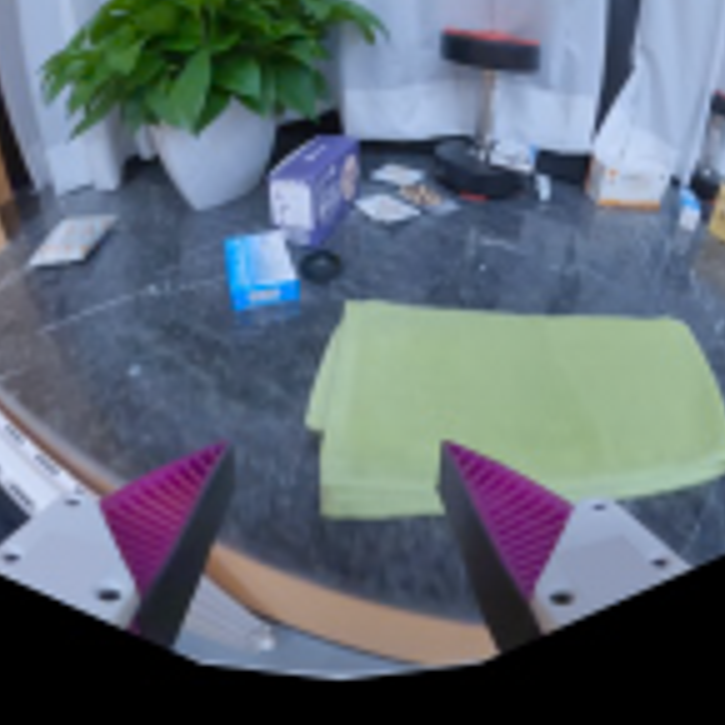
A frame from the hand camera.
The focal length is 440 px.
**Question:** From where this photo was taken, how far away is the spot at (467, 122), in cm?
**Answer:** 70.0

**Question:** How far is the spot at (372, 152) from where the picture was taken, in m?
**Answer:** 0.771

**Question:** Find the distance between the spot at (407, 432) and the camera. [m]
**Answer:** 0.336

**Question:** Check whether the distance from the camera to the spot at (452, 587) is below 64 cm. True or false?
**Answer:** true

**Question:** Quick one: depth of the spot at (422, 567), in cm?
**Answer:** 27.7

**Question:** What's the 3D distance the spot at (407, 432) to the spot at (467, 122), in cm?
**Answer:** 62.9

